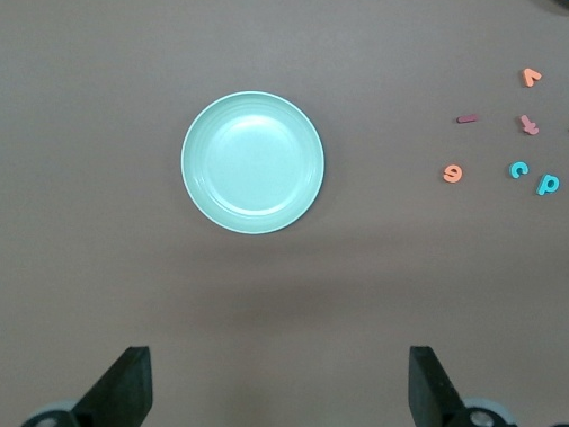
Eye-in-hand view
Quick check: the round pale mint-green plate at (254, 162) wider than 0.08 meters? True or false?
true
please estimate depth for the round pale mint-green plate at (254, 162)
About 621 millimeters.
